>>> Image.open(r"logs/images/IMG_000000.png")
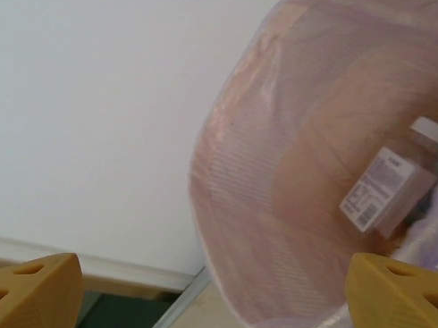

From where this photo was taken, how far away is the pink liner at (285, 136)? About 40.2 cm
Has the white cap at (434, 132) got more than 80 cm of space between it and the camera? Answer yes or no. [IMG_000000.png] No
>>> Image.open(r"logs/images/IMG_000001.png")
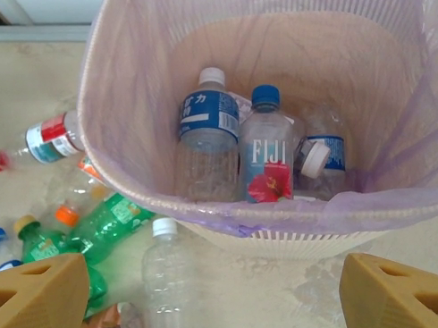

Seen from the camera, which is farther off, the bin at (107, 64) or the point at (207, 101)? The point at (207, 101)
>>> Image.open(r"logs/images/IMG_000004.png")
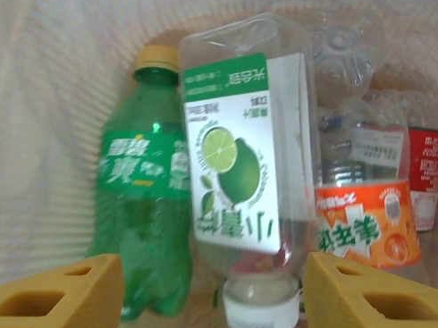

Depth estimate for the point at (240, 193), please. About 17.5 cm
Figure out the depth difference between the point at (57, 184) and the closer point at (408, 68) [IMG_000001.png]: About 24.1 cm
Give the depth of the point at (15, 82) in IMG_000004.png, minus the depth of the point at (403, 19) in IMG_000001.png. -14.1 cm
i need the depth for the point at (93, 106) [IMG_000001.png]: About 21.9 cm
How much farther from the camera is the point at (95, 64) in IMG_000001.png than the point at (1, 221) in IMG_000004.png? 8.0 cm
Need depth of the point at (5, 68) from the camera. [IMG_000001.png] About 65.8 cm
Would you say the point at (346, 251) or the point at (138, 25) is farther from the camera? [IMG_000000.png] The point at (138, 25)
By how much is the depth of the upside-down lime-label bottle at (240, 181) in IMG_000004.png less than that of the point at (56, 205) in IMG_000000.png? 51.9 cm
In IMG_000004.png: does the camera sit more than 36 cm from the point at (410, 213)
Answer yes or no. No
